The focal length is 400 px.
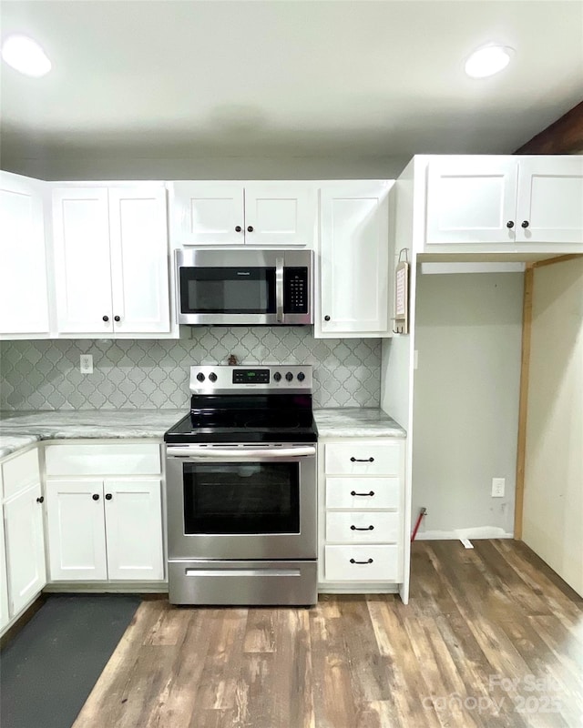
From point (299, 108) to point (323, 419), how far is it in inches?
63.3

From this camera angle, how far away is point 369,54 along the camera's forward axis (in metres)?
1.55

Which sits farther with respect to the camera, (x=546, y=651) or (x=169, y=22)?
(x=546, y=651)

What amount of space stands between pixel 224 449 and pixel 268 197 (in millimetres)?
1361

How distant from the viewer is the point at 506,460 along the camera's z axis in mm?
2650

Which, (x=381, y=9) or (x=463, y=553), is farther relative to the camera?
(x=463, y=553)

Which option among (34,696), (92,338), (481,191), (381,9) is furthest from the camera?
(92,338)

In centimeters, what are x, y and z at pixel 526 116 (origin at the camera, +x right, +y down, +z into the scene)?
(121, -128, 206)

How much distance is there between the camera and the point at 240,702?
153cm

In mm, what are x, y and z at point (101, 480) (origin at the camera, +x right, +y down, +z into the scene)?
(-988, 604, 2080)

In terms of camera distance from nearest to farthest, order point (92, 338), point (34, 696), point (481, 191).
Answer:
1. point (34, 696)
2. point (481, 191)
3. point (92, 338)

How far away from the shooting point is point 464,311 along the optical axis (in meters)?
2.55

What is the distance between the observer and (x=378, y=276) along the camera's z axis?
2213mm

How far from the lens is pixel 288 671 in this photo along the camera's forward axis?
1.67m

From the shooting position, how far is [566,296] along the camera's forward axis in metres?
2.19

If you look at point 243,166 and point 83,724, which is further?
point 243,166

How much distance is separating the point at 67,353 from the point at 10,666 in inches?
64.0

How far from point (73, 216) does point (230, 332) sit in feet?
3.52

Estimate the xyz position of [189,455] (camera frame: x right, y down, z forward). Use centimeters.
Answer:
(-50, 45, 199)

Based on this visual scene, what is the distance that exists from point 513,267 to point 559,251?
532mm

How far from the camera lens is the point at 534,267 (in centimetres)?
244

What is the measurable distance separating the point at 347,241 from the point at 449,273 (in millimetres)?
763

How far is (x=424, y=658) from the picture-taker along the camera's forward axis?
5.67 ft
